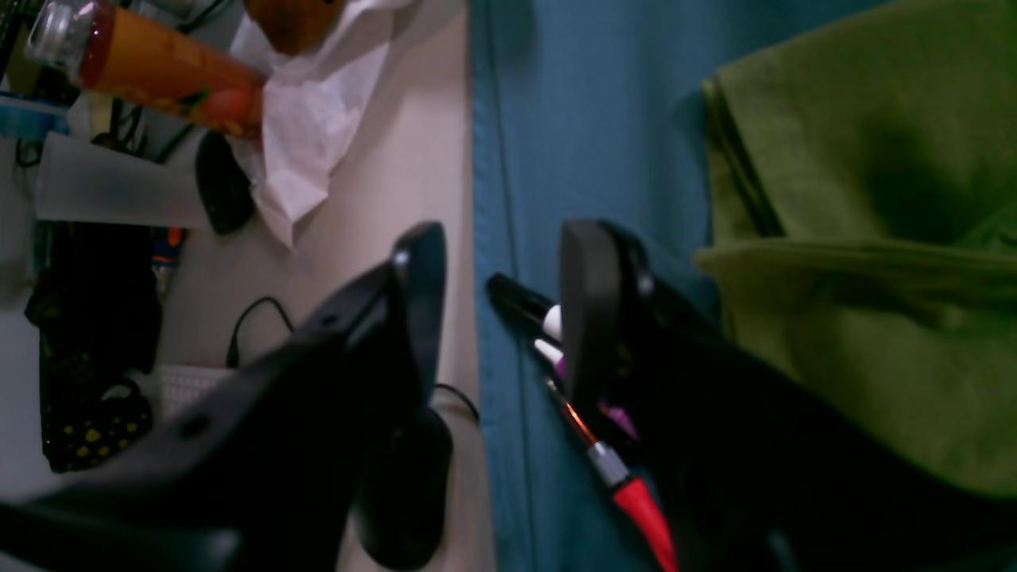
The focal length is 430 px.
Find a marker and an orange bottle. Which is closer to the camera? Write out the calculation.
Marker: at (513, 296), depth ≈ 22.9 cm
Orange bottle: at (125, 56), depth ≈ 27.7 cm
Compare the depths: 22.9 < 27.7
Closer: marker
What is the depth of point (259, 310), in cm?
40.7
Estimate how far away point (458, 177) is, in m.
0.273
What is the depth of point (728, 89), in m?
0.171
